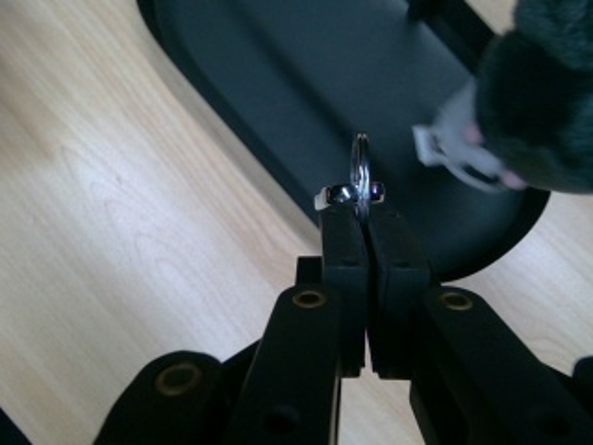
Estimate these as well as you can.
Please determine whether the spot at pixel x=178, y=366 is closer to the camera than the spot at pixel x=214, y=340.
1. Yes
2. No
1. Yes
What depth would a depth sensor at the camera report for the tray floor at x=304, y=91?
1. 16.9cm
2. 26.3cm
2. 26.3cm
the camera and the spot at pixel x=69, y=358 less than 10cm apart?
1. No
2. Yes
1. No
